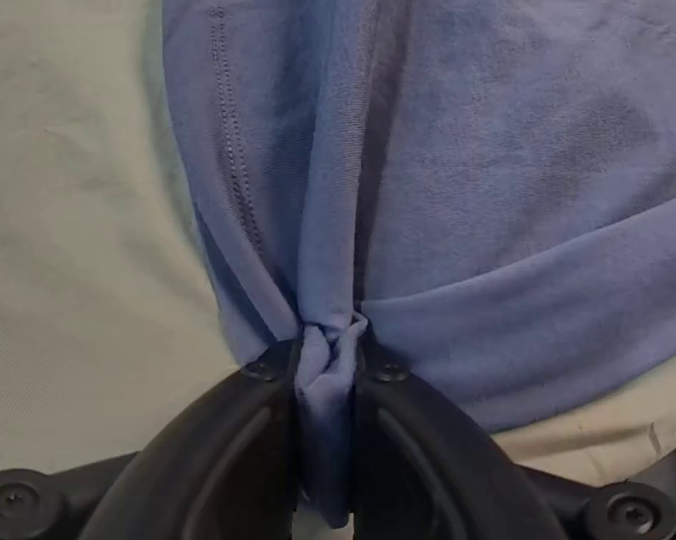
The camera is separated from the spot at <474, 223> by 0.147 meters.
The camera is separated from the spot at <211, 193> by 0.133 meters.
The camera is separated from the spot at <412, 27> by 0.155 meters.
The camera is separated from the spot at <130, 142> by 0.133 meters.
